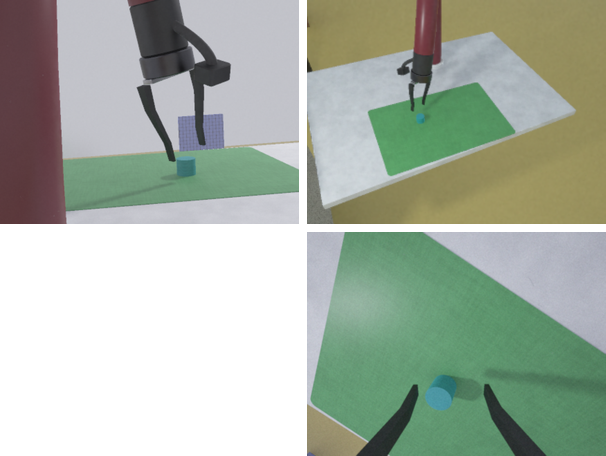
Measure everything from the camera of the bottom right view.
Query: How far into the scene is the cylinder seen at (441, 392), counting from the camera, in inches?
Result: 6
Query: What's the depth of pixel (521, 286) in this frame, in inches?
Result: 5
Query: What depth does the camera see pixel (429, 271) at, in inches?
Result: 6
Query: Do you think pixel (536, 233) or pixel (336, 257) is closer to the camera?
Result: pixel (536, 233)
